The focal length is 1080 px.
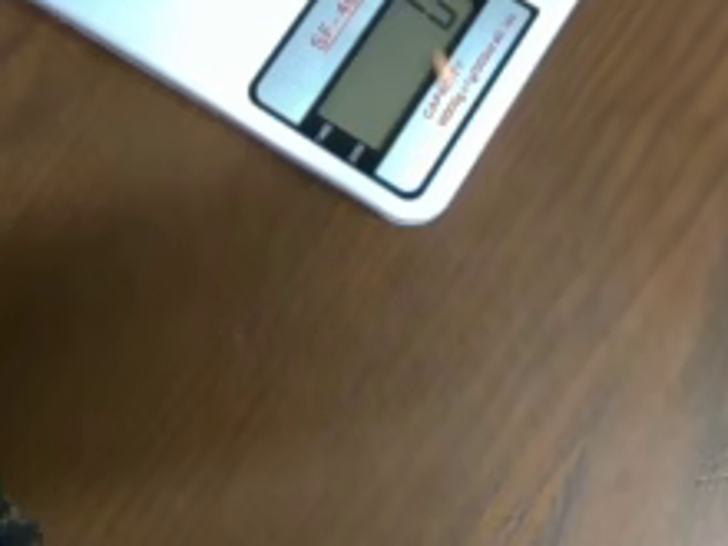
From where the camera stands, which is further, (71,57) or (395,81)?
(71,57)

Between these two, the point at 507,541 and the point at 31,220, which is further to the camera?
the point at 31,220

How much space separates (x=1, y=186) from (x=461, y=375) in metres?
0.141

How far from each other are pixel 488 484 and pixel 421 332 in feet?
0.150

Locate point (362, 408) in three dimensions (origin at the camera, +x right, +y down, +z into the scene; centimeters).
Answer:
(0.1, 3.7, 30.4)

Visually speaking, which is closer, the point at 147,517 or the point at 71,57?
the point at 147,517

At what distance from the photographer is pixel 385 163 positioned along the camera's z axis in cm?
29.8

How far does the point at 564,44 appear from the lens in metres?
0.316

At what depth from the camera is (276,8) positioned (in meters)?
0.302

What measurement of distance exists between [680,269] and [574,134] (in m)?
0.051

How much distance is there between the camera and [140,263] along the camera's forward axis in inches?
12.47

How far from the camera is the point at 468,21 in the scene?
0.303m

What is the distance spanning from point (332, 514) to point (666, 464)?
0.092 m

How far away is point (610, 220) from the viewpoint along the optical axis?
0.306 meters

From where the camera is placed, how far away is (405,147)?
0.299 meters

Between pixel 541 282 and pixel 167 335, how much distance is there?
0.105 meters

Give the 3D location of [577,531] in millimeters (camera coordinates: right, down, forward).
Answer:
(59, 70, 294)

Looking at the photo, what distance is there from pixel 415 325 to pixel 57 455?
10.1 cm

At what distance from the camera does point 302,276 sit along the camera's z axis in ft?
1.023

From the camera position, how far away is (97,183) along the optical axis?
1.055 ft

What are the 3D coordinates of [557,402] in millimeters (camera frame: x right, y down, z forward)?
(55, 36, 300)
